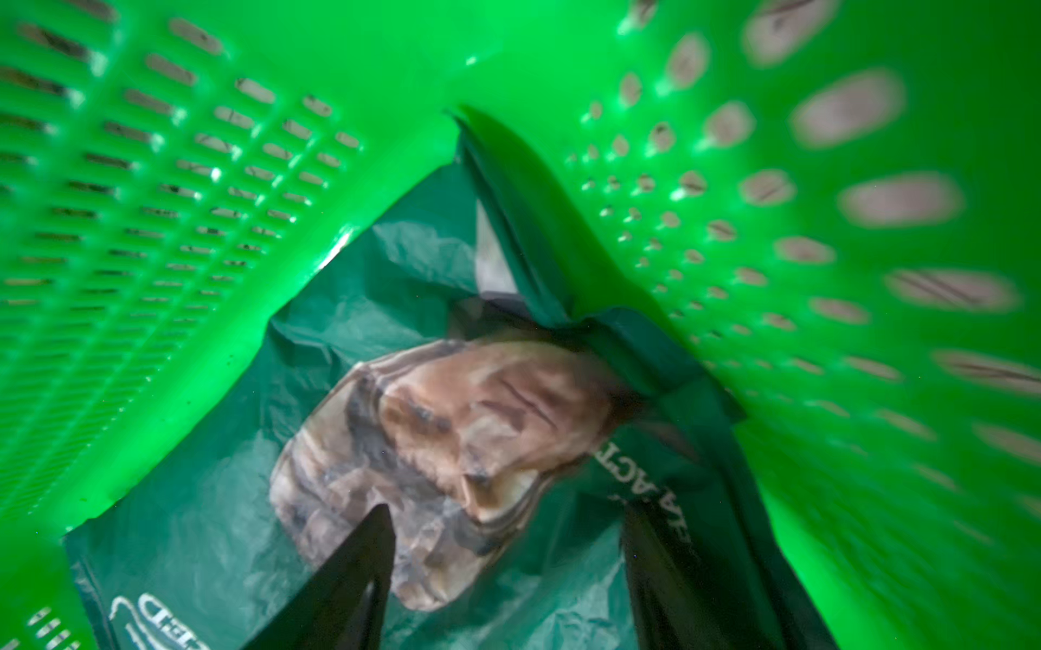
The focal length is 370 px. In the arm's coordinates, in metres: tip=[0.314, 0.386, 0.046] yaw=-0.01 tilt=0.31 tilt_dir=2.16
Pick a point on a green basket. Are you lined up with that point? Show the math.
Green basket: pixel (168, 109)
Spot straight below the gripper: (515, 520)
Offset right in the picture ≈ -0.061 m
Offset up in the picture ≈ 0.089 m
Picture right, in the arm's axes = (cos(yaw), sin(yaw)) = (cos(-0.01), sin(-0.01)) = (1.000, -0.010)
Picture up, in the arm's axes = (-sin(yaw), cos(yaw)) = (0.010, 1.000)
Move = offset right × picture right + offset up × picture up = -0.061 × (1.000, -0.010) + 0.089 × (0.010, 1.000) = (-0.060, 0.090) m
Goal = tip + move = (0.314, 0.386) + (-0.060, 0.090) = (0.254, 0.476) m
Length of the move = √((-0.060)² + 0.090²) = 0.108 m
Lined up (within 0.02 m)? 0.108 ≥ 0.02, so no
